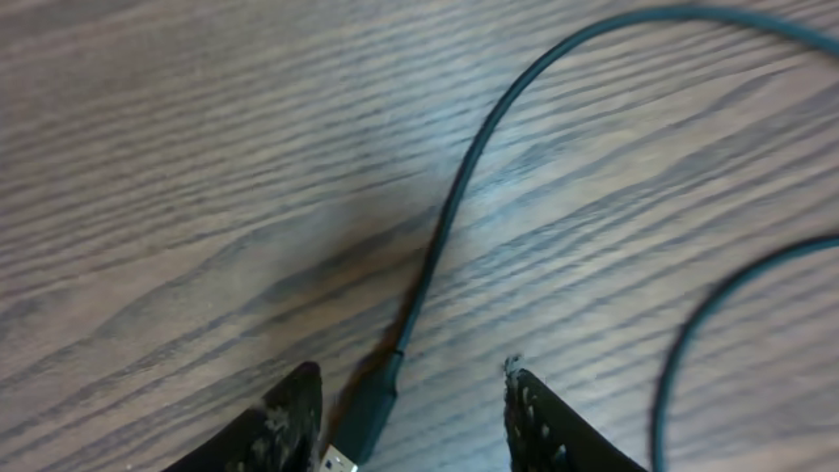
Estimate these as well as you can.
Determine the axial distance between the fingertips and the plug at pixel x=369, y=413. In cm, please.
Approximately 2.7cm
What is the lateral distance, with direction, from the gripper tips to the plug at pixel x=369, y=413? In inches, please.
Left: 0.6in
